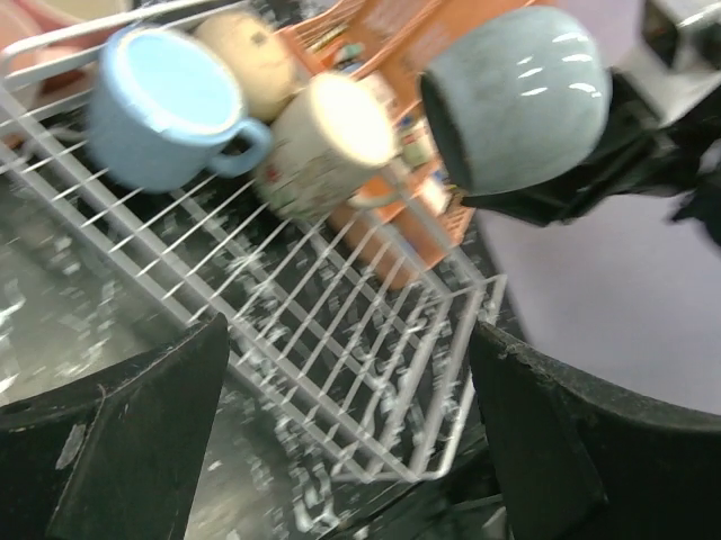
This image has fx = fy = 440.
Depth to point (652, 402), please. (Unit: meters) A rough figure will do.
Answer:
Estimated at 0.08 meters.
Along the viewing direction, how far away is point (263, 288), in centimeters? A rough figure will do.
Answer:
I'd estimate 45 centimeters.
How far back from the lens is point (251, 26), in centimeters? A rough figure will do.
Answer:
It's 38 centimeters away.
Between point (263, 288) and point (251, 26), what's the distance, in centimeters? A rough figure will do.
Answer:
Roughly 24 centimeters in a straight line.
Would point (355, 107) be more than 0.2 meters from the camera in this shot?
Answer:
yes
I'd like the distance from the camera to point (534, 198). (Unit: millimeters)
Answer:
315 millimeters, roughly.
